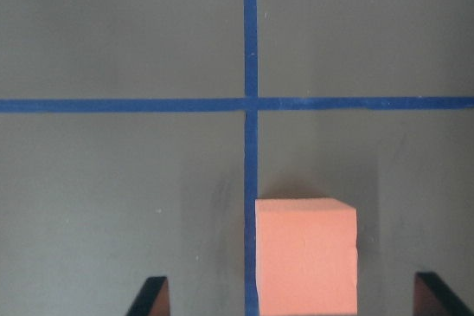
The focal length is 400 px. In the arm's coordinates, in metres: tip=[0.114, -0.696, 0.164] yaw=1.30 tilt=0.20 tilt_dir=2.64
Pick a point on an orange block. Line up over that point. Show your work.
Orange block: at (305, 236)
Where the gripper would land: (274, 248)
Error right in the picture ≈ 0.019 m
Error up in the picture ≈ 0.006 m
Picture right, in the arm's axes = (cos(yaw), sin(yaw)) = (cos(1.30), sin(1.30)) = (0.267, 0.964)
Picture up, in the arm's axes = (-sin(yaw), cos(yaw)) = (-0.964, 0.267)
Move = error right × picture right + error up × picture up = 0.019 × (0.267, 0.964) + 0.006 × (-0.964, 0.267) = (-0.001, 0.020) m
Target = tip + move = (0.114, -0.696) + (-0.001, 0.020) = (0.113, -0.676) m
Distance to move = √((-0.001)² + 0.020²) = 0.02002 m
Lined up to begin with (within 0.02 m)? 0.02002 ≥ 0.02, so no
